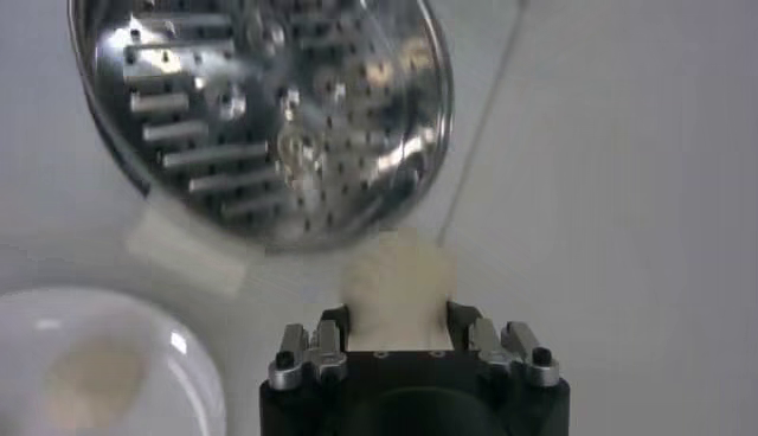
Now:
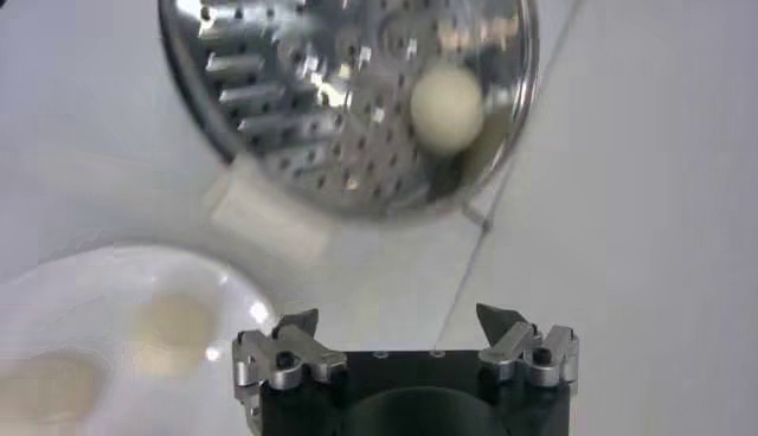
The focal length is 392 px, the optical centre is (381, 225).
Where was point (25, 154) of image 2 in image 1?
out of view
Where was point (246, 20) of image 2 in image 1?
[173, 64]
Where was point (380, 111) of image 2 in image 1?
[309, 150]
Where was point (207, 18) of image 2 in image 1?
[132, 61]
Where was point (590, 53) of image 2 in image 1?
[515, 97]
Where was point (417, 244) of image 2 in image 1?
hidden
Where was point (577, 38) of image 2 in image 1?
[504, 84]
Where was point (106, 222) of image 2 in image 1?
[22, 265]
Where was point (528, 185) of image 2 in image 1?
[468, 218]
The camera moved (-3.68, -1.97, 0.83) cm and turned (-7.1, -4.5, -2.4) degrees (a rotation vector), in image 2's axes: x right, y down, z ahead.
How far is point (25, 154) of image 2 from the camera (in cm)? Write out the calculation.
In image 1: out of view, so can't triangulate
Depth by eye ≈ 35.5 cm
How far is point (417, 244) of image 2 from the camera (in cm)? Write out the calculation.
In image 1: hidden, so can't triangulate
Depth by eye ≈ 55.3 cm
